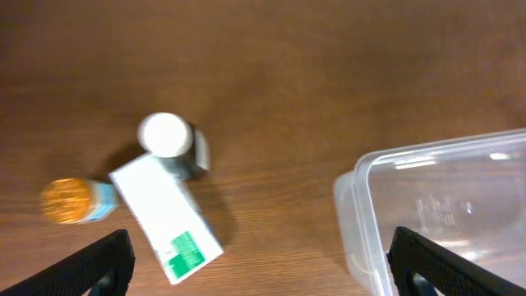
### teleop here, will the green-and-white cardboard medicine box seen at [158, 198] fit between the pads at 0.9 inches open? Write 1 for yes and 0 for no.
0

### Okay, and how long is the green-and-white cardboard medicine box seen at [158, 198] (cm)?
12.0

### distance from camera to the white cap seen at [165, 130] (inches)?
7.3

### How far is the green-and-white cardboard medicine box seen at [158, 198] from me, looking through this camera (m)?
0.252

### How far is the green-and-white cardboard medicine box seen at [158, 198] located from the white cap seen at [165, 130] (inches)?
3.7

